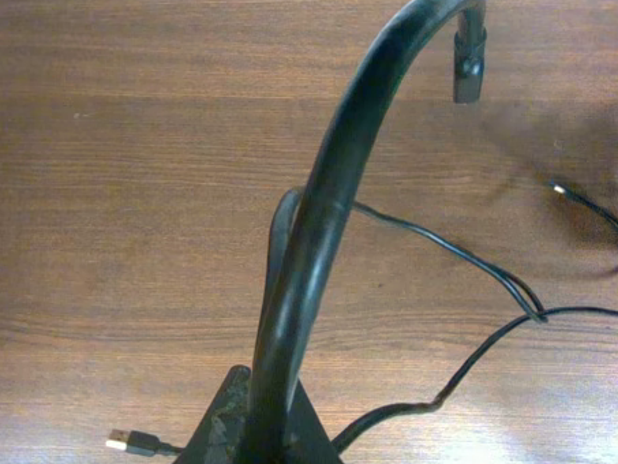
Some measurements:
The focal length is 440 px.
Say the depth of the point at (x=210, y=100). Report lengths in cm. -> 49.1cm
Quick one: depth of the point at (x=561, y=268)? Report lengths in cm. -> 49.4cm
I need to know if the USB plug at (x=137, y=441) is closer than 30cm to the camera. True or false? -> false
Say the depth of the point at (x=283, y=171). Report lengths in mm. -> 485mm
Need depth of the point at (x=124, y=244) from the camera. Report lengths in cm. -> 45.9cm
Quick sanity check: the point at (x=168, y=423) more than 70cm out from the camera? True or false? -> false
